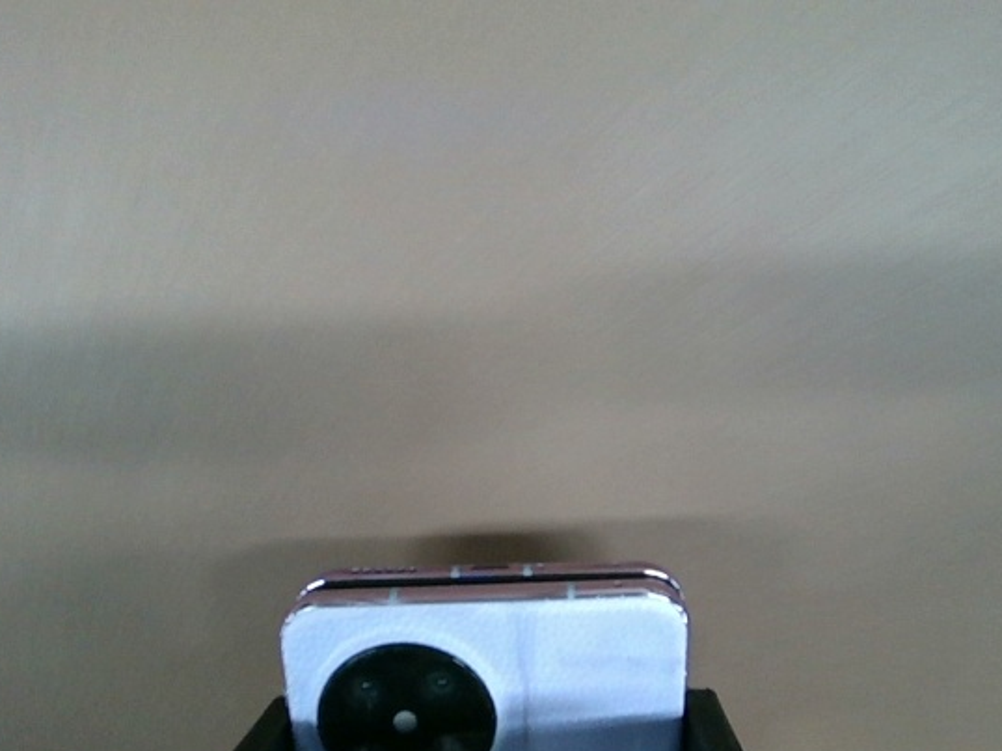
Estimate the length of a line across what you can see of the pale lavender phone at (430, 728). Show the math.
Real span ≈ 6.9 cm
Edge pixels: (295, 728), (678, 728)
Span in pixels = 678 − 295 = 383 px
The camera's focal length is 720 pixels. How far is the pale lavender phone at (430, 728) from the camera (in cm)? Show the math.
Depth = focal length × real span / span in pixels = 720 × 6.9 / 383 = 13.0 cm
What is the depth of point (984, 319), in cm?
16.9
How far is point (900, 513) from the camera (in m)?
0.179
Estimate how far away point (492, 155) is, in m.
0.155
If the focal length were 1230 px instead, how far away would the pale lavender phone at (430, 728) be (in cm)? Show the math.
Depth = focal length × real span / span in pixels = 1230 × 6.9 / 383 = 22.2 cm
